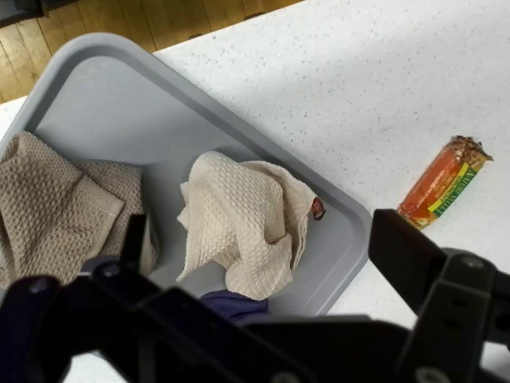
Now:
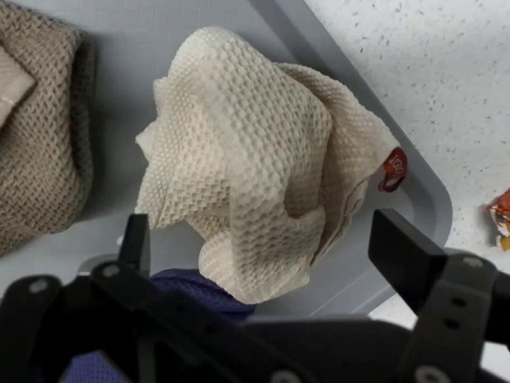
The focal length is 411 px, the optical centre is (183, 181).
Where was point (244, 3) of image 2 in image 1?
[220, 132]
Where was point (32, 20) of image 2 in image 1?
[111, 167]
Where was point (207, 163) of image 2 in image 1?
[220, 224]
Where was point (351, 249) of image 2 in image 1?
[317, 255]
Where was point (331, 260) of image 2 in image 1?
[309, 266]
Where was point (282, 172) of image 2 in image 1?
[260, 223]
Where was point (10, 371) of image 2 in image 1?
on the gripper
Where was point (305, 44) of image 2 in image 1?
[258, 146]
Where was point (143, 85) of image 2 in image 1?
[174, 187]
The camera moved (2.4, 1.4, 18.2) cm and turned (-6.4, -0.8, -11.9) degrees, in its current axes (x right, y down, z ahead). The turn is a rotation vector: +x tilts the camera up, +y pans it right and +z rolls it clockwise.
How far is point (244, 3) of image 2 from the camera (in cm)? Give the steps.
Same point in image 1: (220, 132)
Lens distortion: small
Without the rotation = (220, 132) rotated by (6.4, 0.8, 11.9) degrees = (241, 94)
Disparity in y = 94 - 3 = 91 px
Pixels from centre = 94 - 181 = -87 px
Depth = (focal length * move down - pixels from centre * move ahead) / disparity = (411 * 1.4 - (-87) * 18.2) / 91 = (575.4 - (-1583.4)) / 91 = 2158.8 / 91 = 23.7 cm
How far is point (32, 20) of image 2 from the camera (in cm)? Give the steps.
Same point in image 1: (111, 167)
Lens distortion: small
Without the rotation = (111, 167) rotated by (6.4, 0.8, 11.9) degrees = (125, 107)
Disparity in x = 125 - 32 = 93 px
Pixels from centre = 125 - 183 = -58 px
Depth = (focal length * move right - pixels from centre * move ahead) / disparity = (411 * 2.4 - (-58) * 18.2) / 93 = (986.4 - (-1055.6)) / 93 = 2042 / 93 = 22.0 cm
